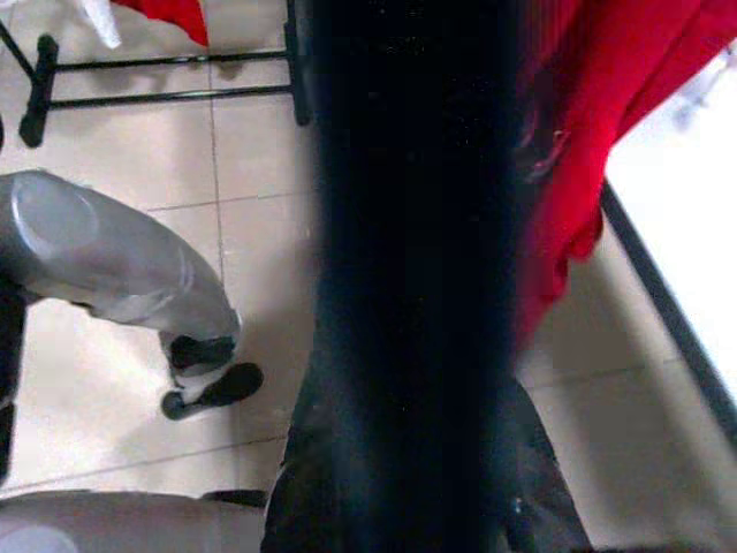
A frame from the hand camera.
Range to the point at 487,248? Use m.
0.140 m
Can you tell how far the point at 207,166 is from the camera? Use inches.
41.4 in
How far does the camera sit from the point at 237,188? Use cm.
101.6 cm
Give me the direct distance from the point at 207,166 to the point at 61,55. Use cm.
53.2 cm
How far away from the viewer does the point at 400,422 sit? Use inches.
2.6 in
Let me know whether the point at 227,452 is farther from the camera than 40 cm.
yes
